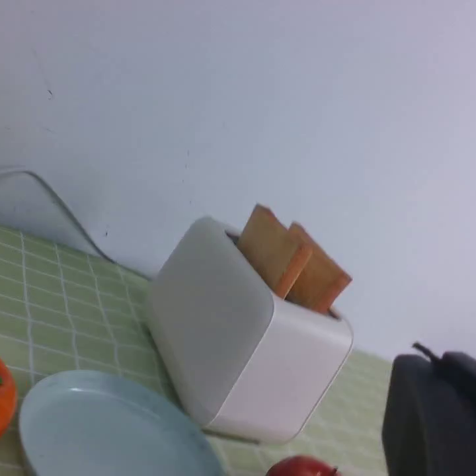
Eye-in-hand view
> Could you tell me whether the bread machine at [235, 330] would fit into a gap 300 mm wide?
Yes.
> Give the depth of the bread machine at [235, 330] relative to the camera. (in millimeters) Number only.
565
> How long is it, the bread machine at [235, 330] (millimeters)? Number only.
240
